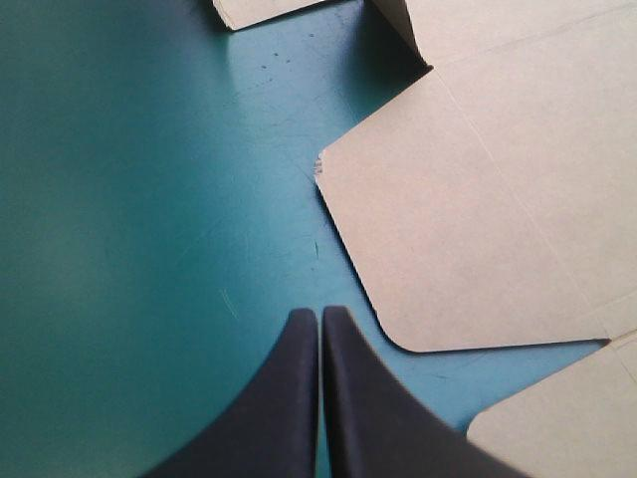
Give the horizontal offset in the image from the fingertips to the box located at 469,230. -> right: 8.3cm
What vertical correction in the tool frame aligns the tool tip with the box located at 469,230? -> down: 3.0cm
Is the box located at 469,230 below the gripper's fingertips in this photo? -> no
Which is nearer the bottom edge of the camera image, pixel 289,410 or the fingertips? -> pixel 289,410
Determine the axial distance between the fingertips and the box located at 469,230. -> 14.4cm
